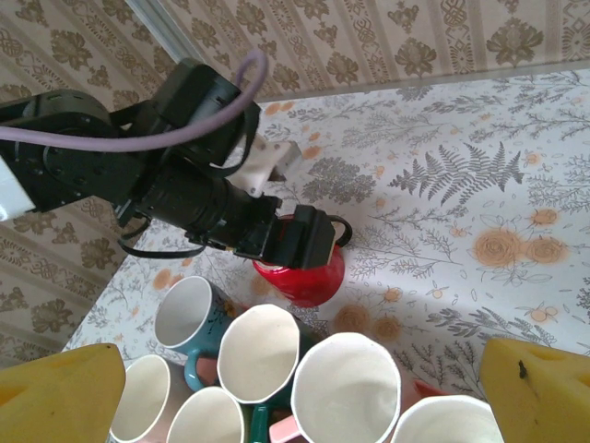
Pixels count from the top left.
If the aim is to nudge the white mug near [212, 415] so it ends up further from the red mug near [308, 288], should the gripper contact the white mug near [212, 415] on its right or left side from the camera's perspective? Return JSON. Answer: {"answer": "right"}
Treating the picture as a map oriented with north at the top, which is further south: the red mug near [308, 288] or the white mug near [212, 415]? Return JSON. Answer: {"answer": "the white mug"}
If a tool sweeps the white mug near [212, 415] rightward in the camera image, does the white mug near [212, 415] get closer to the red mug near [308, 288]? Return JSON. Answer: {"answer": "yes"}
